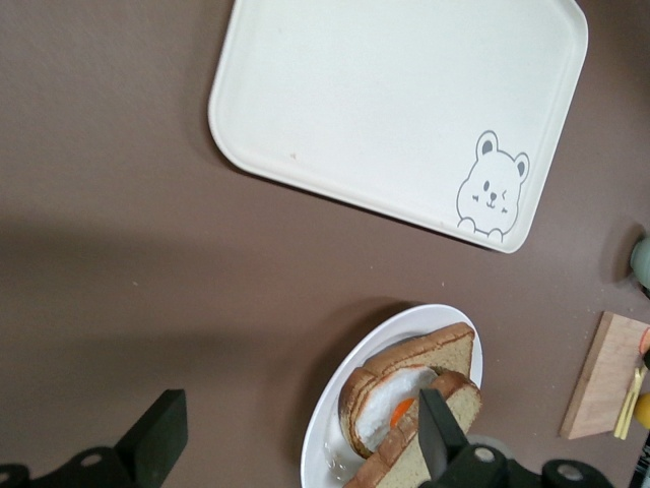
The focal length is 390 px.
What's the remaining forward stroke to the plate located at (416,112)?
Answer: 17.1 cm
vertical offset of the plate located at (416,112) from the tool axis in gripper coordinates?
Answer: 15.9 cm up
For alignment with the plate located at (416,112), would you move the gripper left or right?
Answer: right
